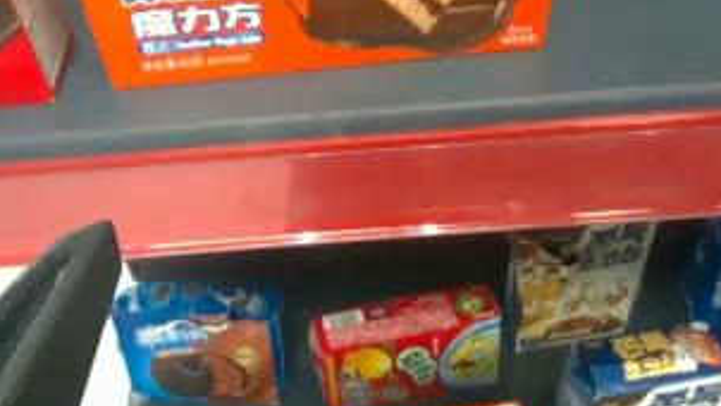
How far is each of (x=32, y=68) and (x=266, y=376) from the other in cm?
36.8

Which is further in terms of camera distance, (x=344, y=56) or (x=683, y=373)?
(x=683, y=373)

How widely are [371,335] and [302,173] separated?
31.1 cm

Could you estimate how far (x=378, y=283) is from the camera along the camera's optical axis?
25.72 inches

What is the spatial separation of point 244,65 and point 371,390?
37.3cm

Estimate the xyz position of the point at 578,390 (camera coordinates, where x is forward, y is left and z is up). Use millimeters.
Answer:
(511, -142, -124)

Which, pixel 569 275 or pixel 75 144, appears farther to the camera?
pixel 569 275

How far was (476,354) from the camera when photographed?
1.967 ft

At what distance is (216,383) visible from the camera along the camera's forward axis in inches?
24.30

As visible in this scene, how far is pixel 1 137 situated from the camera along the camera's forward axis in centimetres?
29.1

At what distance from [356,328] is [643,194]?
0.314 m

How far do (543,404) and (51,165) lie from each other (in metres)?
0.453

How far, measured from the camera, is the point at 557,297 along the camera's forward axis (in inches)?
24.39

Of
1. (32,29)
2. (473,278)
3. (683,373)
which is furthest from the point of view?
(473,278)

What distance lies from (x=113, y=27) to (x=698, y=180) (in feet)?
0.719

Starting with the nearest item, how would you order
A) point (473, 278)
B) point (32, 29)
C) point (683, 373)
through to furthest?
point (32, 29), point (683, 373), point (473, 278)

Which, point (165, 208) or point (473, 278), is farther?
point (473, 278)

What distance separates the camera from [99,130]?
0.952 feet

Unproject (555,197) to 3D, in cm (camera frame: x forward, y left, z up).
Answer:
(29.6, -7.1, 0.1)

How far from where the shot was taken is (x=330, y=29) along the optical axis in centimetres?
29.8

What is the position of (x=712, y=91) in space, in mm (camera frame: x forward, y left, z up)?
(297, -128, 40)

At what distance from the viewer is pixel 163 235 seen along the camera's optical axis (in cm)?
29.2

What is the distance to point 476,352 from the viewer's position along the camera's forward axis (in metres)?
0.597
